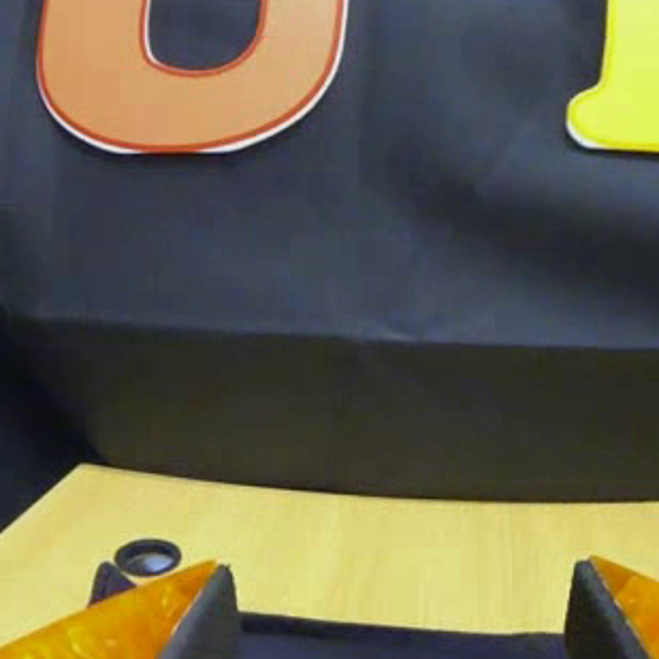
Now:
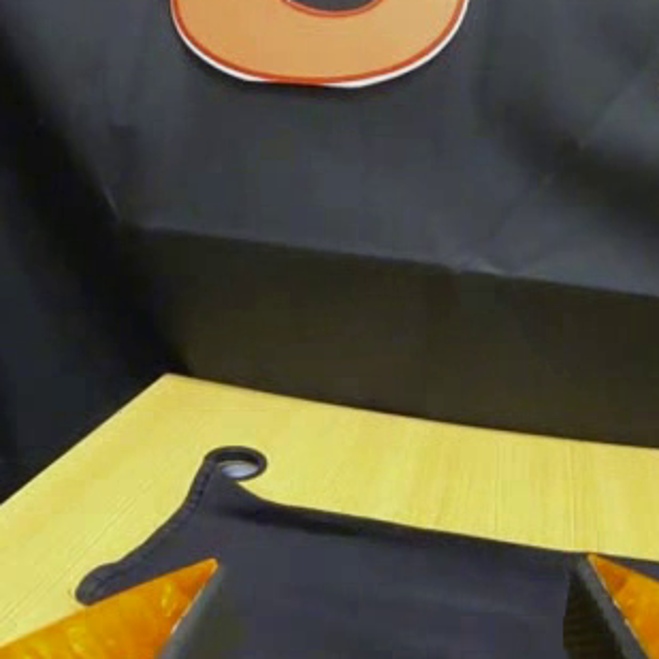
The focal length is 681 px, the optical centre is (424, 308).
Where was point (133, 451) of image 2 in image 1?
[45, 552]
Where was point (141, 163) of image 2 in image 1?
[22, 246]
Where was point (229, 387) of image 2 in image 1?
[143, 474]
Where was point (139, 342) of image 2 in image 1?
[48, 432]
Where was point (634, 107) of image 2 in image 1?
[534, 142]
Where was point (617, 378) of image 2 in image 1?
[549, 435]
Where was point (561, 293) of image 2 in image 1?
[475, 351]
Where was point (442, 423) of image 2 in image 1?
[369, 496]
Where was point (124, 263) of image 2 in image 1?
[20, 352]
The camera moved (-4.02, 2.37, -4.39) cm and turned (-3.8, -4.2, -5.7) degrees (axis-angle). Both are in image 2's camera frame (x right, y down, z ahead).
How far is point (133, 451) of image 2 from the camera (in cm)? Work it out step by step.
Match in image 1: (45, 552)
Lens distortion: too large to triangulate
Estimated depth ~ 53.7 cm
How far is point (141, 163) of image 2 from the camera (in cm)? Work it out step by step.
Match in image 1: (22, 246)
Lens distortion: too large to triangulate
Estimated depth ~ 58.3 cm
